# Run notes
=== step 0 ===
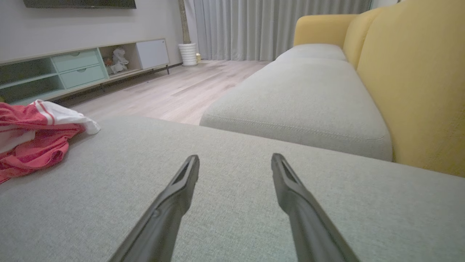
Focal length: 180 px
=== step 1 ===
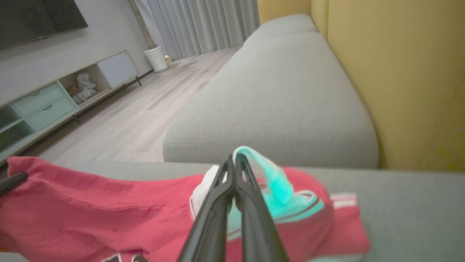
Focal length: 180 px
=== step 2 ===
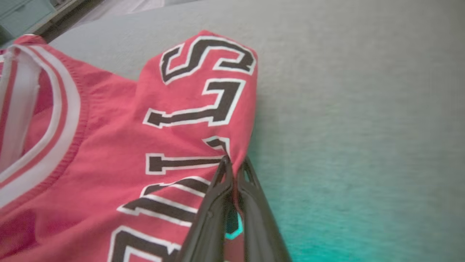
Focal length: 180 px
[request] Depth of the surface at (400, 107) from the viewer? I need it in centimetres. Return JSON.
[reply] {"estimate_cm": 11.3}
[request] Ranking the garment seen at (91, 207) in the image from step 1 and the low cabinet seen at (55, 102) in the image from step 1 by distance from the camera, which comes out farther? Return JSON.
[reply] {"estimate": "low cabinet"}
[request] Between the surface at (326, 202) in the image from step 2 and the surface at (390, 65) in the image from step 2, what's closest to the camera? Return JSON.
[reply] {"estimate": "surface at (326, 202) in the image from step 2"}
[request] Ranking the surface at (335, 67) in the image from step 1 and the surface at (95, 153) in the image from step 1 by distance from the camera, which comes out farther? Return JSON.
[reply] {"estimate": "surface at (95, 153) in the image from step 1"}
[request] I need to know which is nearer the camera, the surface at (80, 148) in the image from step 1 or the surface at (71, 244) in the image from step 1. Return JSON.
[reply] {"estimate": "surface at (71, 244) in the image from step 1"}
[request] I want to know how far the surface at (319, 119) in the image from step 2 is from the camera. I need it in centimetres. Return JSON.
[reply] {"estimate_cm": 12.1}
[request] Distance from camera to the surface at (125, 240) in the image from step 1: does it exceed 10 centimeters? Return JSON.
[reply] {"estimate": true}
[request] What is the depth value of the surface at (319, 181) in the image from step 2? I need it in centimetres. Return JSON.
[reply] {"estimate_cm": 10.4}
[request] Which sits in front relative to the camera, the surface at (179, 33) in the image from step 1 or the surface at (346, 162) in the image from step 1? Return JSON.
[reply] {"estimate": "surface at (346, 162) in the image from step 1"}
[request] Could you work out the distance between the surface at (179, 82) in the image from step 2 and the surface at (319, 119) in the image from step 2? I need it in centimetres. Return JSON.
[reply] {"estimate_cm": 9.7}
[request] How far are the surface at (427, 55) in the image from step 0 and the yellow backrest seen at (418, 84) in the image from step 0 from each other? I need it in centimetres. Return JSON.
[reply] {"estimate_cm": 6.9}
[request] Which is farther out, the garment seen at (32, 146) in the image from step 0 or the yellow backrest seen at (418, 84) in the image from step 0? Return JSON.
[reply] {"estimate": "yellow backrest"}
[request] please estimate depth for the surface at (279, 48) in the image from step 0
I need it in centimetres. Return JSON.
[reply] {"estimate_cm": 330.0}
